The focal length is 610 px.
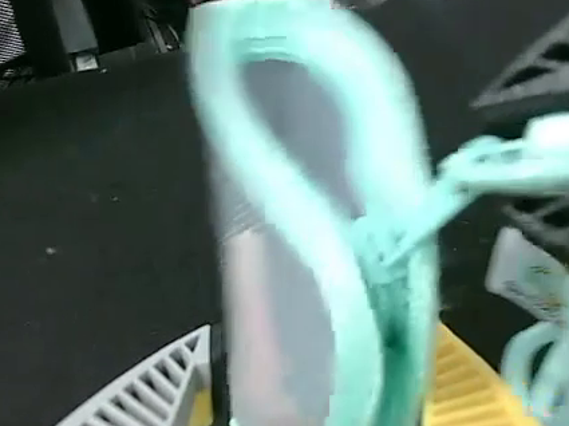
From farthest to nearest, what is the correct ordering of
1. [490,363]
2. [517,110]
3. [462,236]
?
[462,236] → [490,363] → [517,110]

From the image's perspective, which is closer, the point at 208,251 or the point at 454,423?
the point at 454,423

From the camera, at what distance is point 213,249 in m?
0.37

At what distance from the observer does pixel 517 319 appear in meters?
0.34

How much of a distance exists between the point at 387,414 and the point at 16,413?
0.26 metres

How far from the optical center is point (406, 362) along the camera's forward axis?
0.11 m

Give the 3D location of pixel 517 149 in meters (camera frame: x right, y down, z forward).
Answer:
(0.034, -0.009, 0.093)

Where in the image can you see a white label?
(525, 275)

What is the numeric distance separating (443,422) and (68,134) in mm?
387

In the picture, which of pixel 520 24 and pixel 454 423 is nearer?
pixel 454 423

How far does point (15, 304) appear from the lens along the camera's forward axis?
34.1 centimetres

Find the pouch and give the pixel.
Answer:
(292,192)

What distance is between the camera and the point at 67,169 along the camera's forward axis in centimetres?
40.8

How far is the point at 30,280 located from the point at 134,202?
3.17 inches

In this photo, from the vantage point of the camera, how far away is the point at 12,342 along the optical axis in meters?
0.33

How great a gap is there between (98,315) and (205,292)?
0.06 metres

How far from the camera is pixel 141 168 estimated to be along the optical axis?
410 millimetres

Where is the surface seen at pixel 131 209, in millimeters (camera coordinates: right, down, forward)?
(-98, -2, 387)

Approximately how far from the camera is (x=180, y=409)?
10.5 cm
